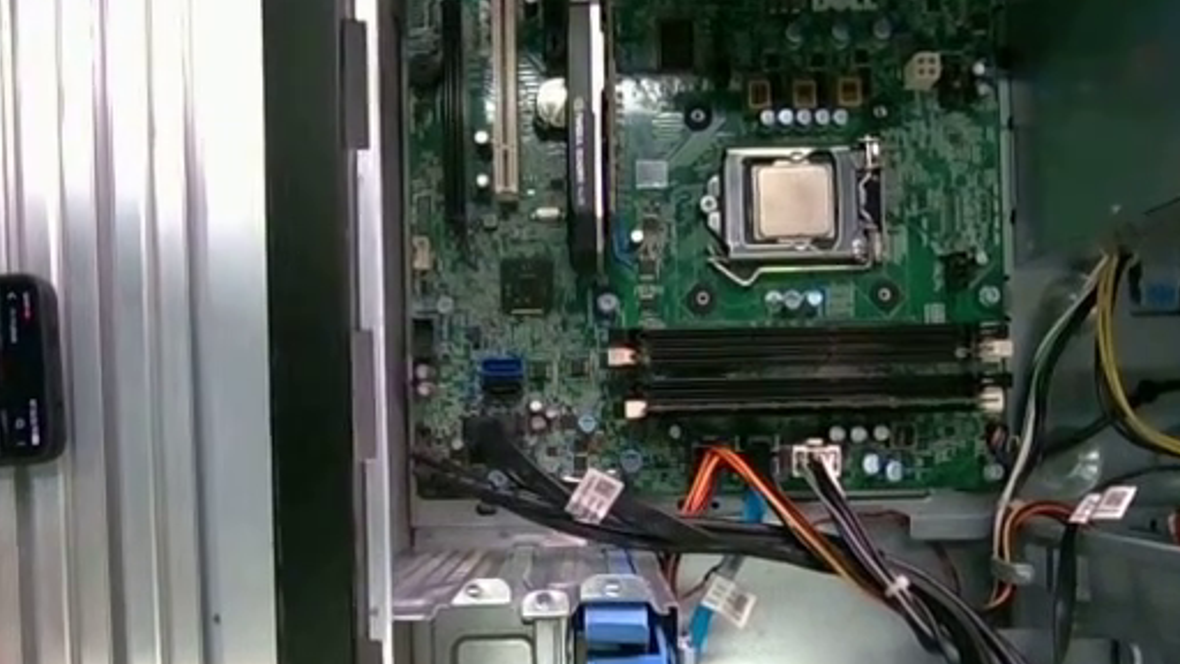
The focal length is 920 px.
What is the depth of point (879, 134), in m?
0.371
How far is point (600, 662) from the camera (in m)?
0.233
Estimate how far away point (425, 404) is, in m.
0.371
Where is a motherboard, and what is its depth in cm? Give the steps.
Location: (704, 141)
Endpoints: (408, 200), (1002, 195)
Span in the image = sqrt((1002 - 408)**2 + (200 - 195)**2) = 594 px
Real span ~ 24.4 cm
Distance = focal length * real span / span in the image = 920 * 24.4 / 594 = 37.8 cm
